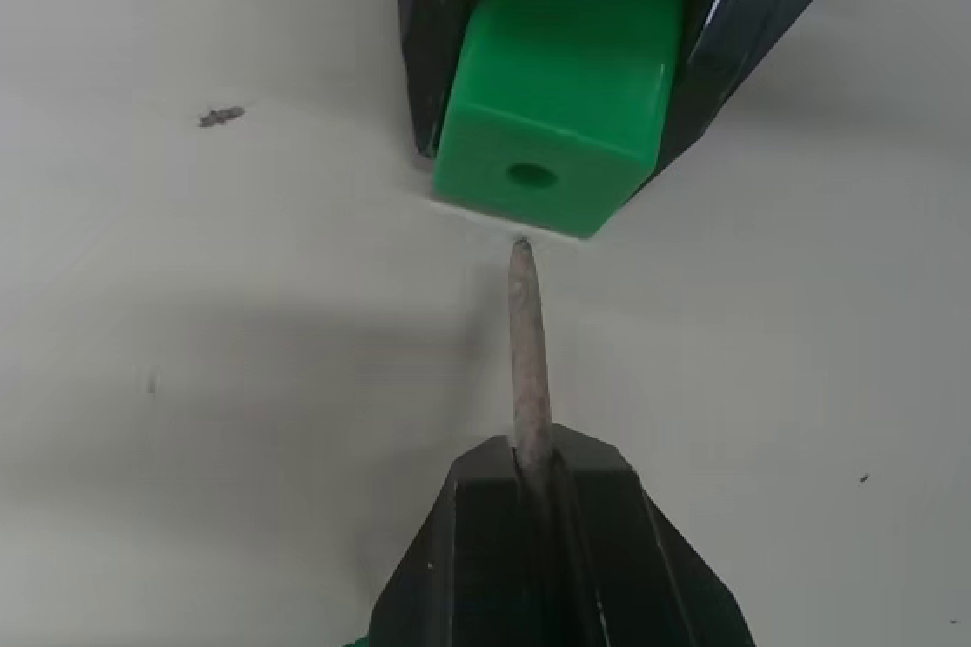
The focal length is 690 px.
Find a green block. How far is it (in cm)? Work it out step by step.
Location: (557, 106)
Edges: (458, 67), (665, 113)
Size in the image = √((665 − 458)² + (113 − 67)²) = 212 px
Real size ≈ 2.8 cm
Distance from the camera = focal length × real size / size in the image = 690 × 2.8 / 212 = 9.1 cm
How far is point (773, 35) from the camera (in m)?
0.082
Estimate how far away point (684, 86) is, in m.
0.090
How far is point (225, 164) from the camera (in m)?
0.113
